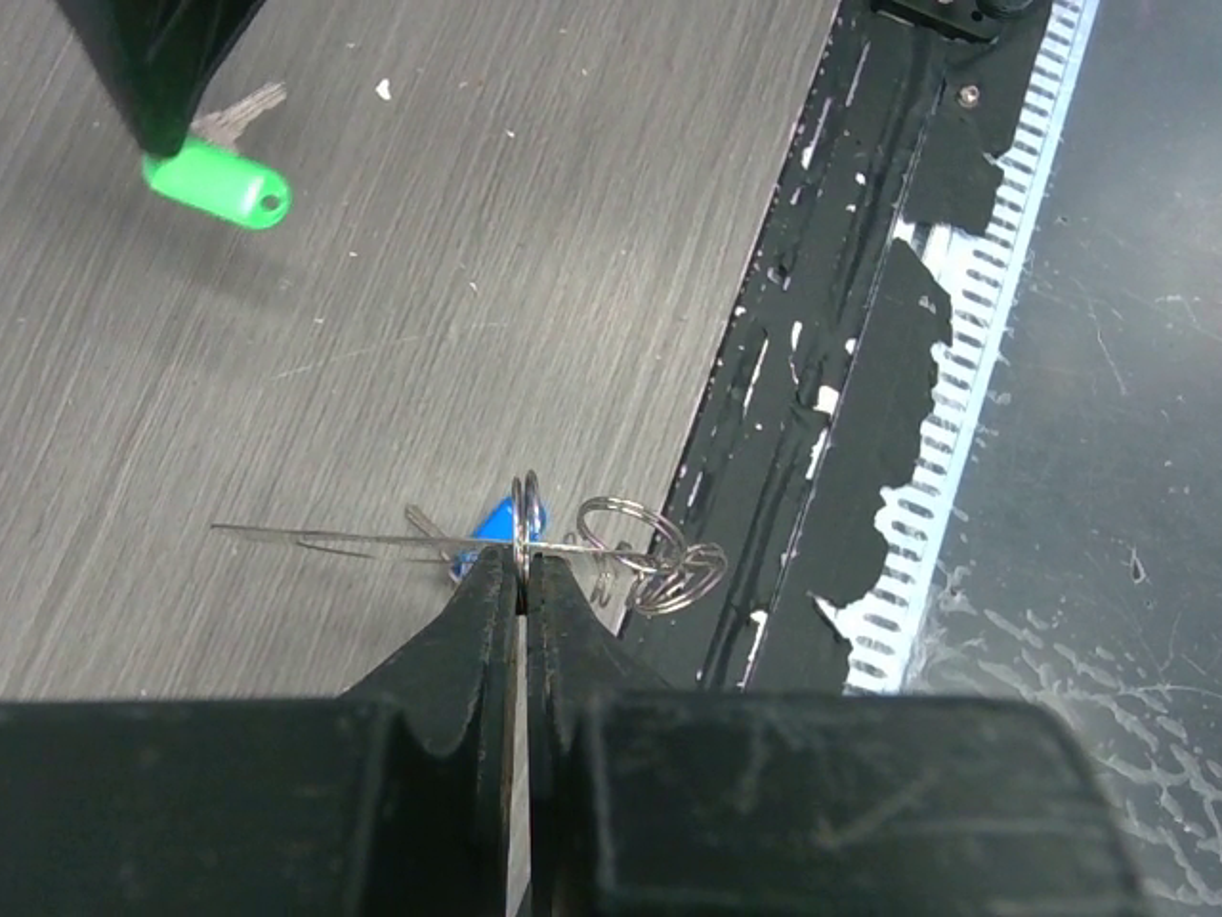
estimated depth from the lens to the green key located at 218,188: 273 millimetres
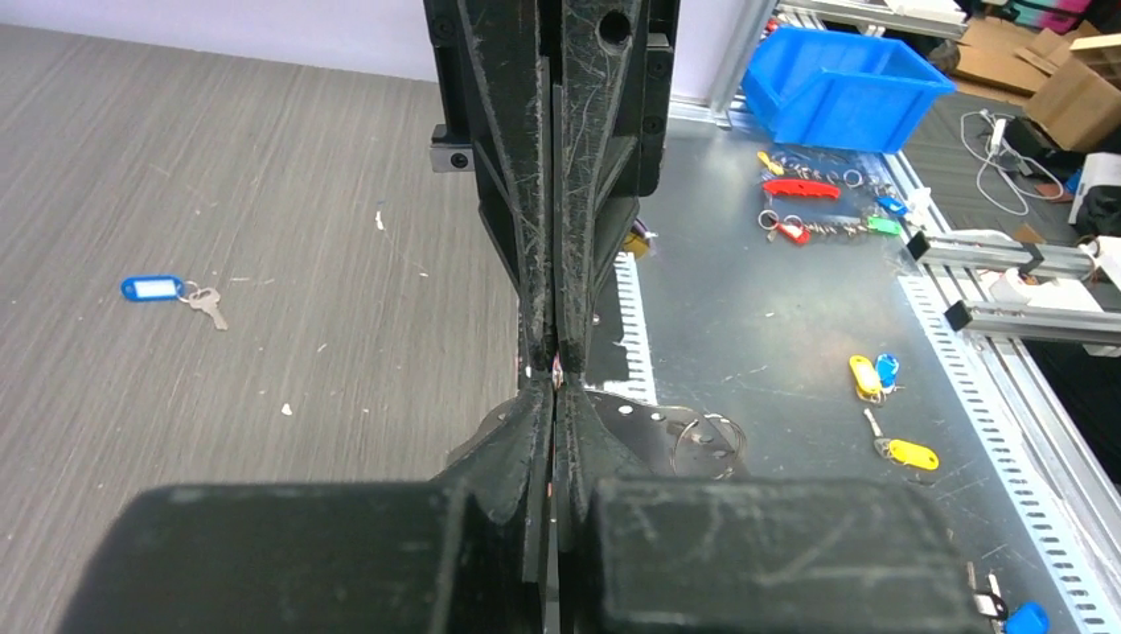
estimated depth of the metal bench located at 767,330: 607 millimetres
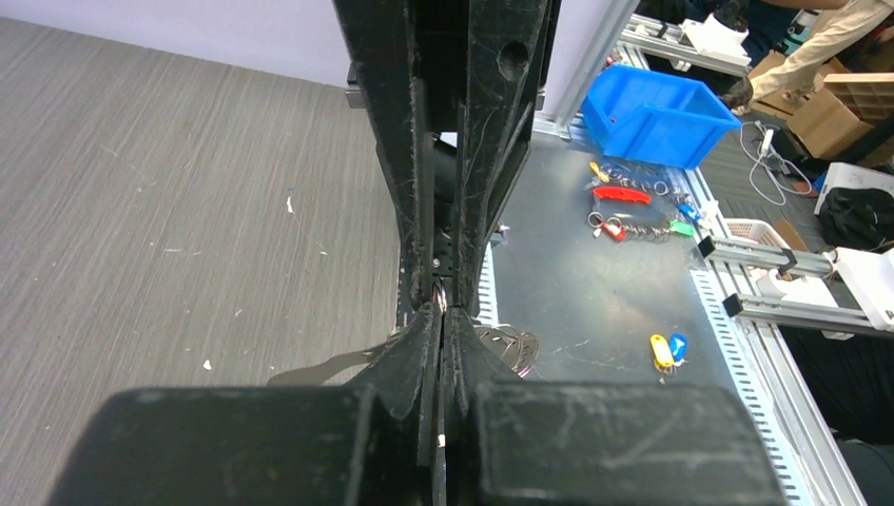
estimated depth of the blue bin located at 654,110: 772 millimetres
